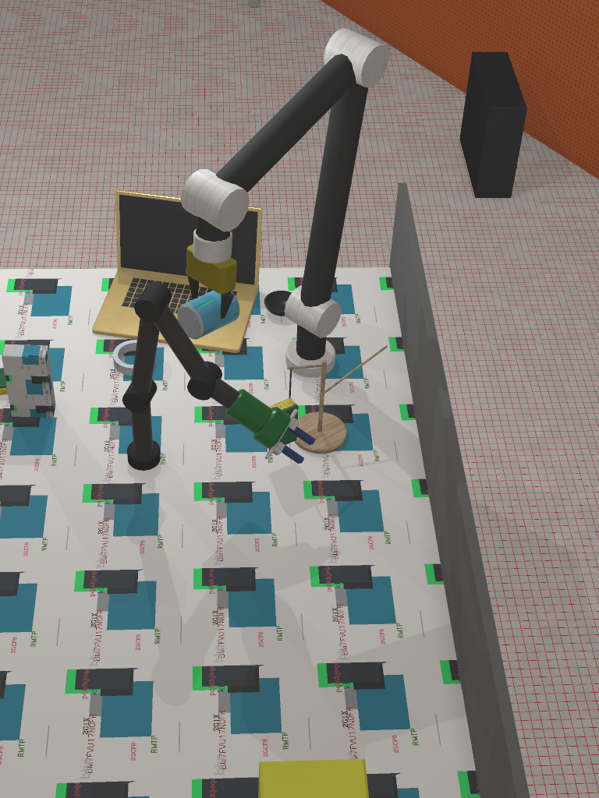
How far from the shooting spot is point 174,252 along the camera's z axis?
3.16m

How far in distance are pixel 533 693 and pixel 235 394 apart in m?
1.21

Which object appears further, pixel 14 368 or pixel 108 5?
pixel 108 5

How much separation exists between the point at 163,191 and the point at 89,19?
1345 millimetres

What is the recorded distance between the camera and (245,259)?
123.42 inches

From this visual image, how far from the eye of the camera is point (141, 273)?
320.3cm

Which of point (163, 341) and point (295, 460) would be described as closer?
point (295, 460)

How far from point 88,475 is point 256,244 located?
2.450 feet

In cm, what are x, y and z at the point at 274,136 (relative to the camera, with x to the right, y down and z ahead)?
(-4.8, -49.8, 243.3)

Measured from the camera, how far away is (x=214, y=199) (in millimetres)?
2370

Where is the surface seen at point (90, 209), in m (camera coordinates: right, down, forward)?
(-0.748, -0.678, 4.575)

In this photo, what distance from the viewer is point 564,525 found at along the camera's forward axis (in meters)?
3.58

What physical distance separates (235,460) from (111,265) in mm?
1759

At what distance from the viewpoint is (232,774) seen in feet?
7.30

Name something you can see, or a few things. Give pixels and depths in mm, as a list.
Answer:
- can (206, 315): 2517 mm
- box (29, 380): 2762 mm

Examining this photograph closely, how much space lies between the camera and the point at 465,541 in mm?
2321

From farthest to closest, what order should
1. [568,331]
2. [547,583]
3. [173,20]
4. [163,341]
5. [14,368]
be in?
[173,20] > [568,331] > [547,583] > [163,341] > [14,368]

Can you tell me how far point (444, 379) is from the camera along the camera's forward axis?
2607mm
